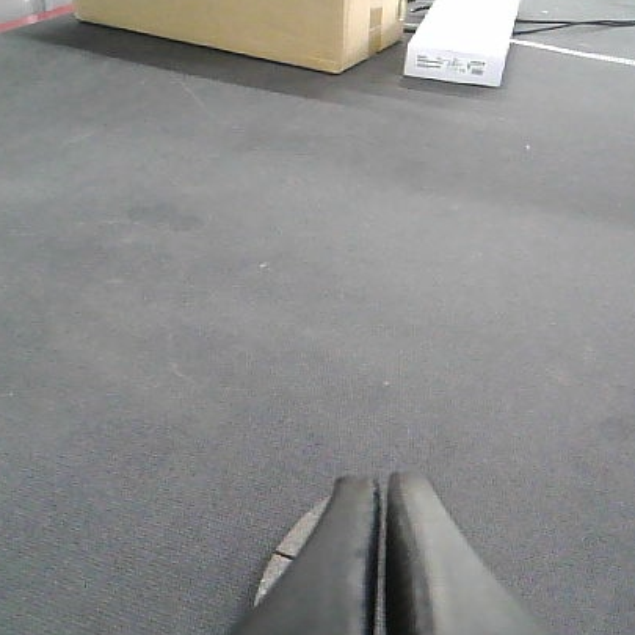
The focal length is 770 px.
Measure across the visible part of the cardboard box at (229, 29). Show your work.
Physical size ≈ 41.1 cm
Opposite edges: (134, 29), (402, 29)
Size in pixels = 402 − 134 = 268 px
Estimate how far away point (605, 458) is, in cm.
48.3
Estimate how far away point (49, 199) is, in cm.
71.1
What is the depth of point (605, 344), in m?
0.589
